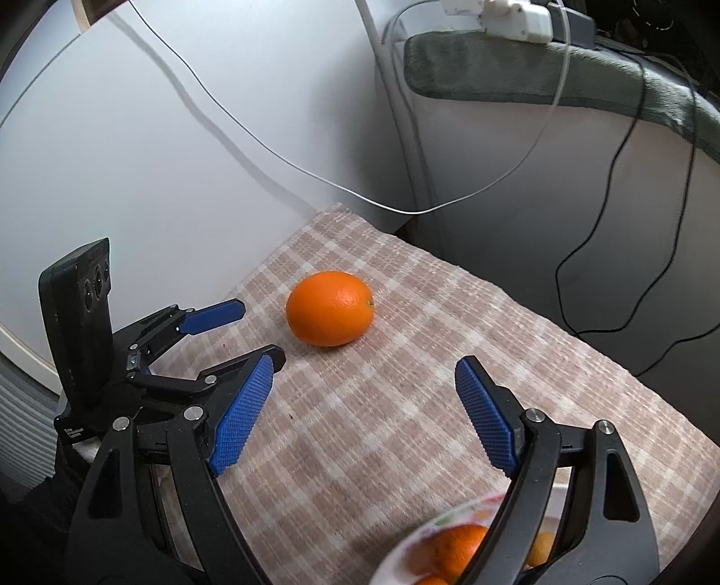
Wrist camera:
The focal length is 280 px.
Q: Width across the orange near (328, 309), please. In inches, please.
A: 2.8
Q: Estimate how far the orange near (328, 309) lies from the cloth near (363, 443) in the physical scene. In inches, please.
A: 4.2
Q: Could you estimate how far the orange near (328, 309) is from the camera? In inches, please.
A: 8.2
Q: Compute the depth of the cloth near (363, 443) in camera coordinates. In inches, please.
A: 7.2
